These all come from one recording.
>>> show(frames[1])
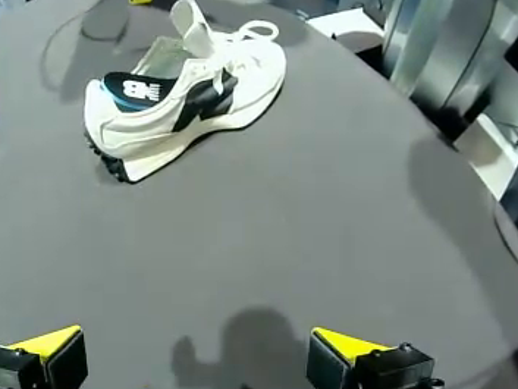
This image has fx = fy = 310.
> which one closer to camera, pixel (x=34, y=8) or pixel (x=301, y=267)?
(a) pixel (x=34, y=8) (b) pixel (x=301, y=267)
(b)
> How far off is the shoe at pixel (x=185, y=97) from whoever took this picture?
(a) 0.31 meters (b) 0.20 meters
(a)
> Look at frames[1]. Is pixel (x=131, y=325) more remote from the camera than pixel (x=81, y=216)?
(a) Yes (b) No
(b)
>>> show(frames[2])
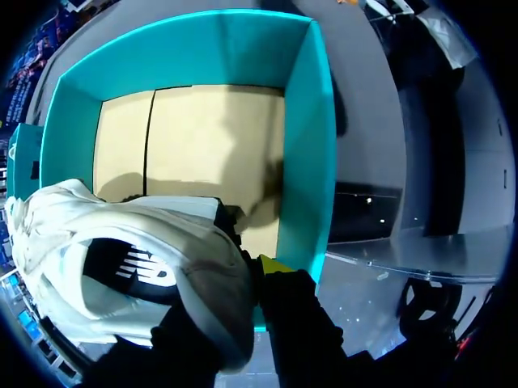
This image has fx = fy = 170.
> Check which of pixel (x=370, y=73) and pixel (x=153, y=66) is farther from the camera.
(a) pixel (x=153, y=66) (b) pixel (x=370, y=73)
(b)
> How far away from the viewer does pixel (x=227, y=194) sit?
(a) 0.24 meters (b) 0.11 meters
(a)
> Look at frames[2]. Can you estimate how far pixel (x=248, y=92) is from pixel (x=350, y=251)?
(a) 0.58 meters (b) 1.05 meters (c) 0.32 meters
(c)
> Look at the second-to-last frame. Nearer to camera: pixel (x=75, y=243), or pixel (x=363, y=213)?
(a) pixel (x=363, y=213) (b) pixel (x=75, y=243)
(b)
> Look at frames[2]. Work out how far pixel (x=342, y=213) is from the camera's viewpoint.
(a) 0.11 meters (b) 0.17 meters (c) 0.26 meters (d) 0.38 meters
(c)
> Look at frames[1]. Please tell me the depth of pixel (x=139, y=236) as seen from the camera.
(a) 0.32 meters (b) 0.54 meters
(a)
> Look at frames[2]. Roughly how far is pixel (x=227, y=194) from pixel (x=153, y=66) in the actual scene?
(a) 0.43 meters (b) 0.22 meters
(b)
